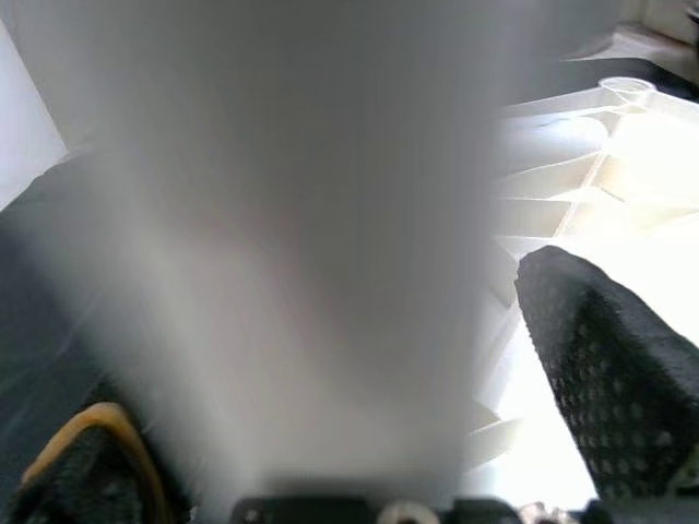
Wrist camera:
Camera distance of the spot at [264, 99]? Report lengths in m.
0.053 m
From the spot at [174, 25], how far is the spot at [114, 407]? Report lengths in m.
0.051 m
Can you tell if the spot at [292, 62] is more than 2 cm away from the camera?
Yes
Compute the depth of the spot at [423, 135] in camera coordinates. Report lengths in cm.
6.6 cm
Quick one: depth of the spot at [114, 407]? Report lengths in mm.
60 mm
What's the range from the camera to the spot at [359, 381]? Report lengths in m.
0.062 m
